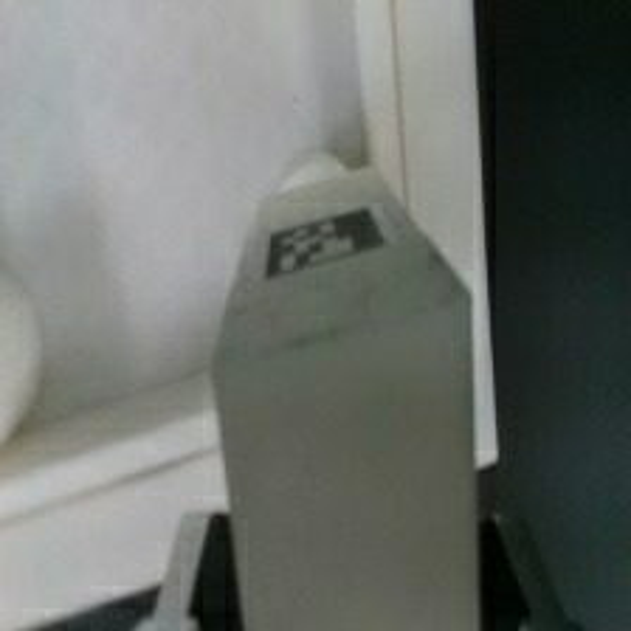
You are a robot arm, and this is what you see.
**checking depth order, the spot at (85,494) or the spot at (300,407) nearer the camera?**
spot at (300,407)

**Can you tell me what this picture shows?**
A pale grey block with a tag on its end sits between gripper fingers, in front of a white panel with raised edges and a rounded white object at the left.

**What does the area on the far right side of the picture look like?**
A plain, dark surface

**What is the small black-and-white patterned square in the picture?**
It is a printed visual marker, like the tags cameras use for tracking.

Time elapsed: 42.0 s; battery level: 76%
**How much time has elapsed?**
The elapsed time is 42.0 s.

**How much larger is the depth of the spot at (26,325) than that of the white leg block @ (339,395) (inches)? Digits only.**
3.4

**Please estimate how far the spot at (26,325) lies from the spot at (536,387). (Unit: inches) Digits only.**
7.1

